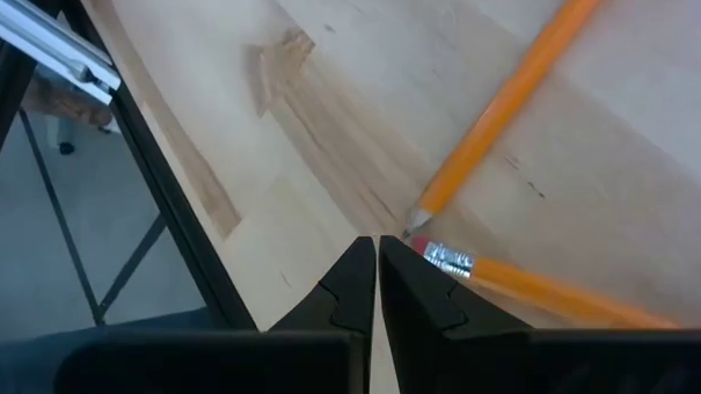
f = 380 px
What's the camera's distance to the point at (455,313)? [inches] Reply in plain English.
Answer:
The point at (455,313) has a depth from the camera of 2.5 inches.
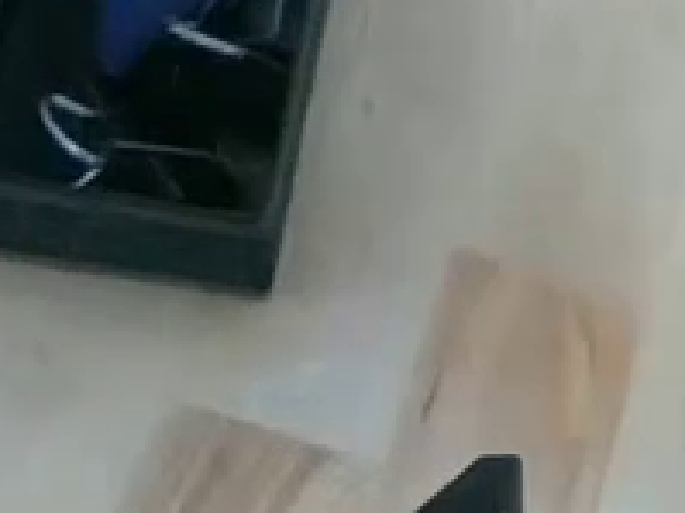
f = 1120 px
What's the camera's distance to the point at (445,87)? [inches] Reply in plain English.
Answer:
The point at (445,87) has a depth from the camera of 10.0 inches.
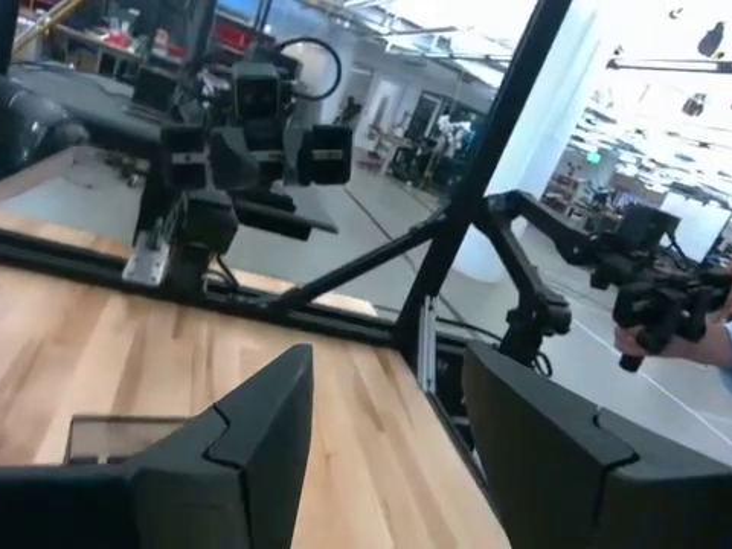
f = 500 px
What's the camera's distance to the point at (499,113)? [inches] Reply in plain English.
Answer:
The point at (499,113) has a depth from the camera of 27.1 inches.
